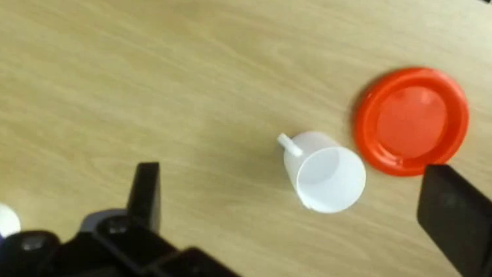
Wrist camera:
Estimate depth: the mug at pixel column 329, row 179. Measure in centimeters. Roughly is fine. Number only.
51

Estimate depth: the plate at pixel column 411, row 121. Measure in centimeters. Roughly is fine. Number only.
57

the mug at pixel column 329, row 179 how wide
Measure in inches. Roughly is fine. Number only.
3

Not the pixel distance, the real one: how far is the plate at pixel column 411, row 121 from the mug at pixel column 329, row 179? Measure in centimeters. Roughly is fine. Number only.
14

